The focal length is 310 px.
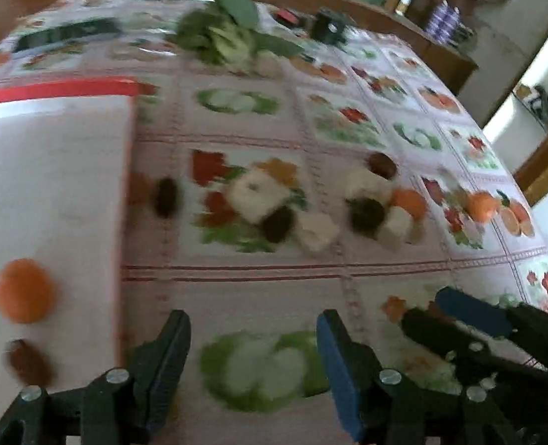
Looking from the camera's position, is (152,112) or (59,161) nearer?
(59,161)

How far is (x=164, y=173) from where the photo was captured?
0.215m

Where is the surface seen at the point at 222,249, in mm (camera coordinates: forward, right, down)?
(193, -33, 17)

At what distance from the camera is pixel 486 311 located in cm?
15.1

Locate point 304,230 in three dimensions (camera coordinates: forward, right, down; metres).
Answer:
(0.196, 0.019, 0.005)

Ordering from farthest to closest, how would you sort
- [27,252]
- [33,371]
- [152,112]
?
[152,112]
[27,252]
[33,371]

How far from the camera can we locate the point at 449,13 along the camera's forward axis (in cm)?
103.3

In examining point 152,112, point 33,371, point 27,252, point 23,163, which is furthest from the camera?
point 152,112

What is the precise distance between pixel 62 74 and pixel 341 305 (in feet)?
1.209

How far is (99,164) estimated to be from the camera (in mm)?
200

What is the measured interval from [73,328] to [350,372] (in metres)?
0.144

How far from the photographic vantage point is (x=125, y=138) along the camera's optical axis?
22.2 cm

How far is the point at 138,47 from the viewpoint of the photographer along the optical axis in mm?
322

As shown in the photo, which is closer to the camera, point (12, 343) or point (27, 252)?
point (12, 343)

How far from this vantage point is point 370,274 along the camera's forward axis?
216 mm

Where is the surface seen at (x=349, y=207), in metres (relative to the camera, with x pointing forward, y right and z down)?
(0.249, 0.063, -0.013)

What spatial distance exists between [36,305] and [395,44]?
76.3 cm

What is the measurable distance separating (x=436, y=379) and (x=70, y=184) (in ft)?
0.986

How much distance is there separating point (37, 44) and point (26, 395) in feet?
1.481

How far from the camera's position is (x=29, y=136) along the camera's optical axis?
19.6cm

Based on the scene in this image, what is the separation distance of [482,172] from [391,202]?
0.241 metres

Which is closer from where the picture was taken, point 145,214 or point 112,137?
point 145,214

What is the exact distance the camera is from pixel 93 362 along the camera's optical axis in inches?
5.05
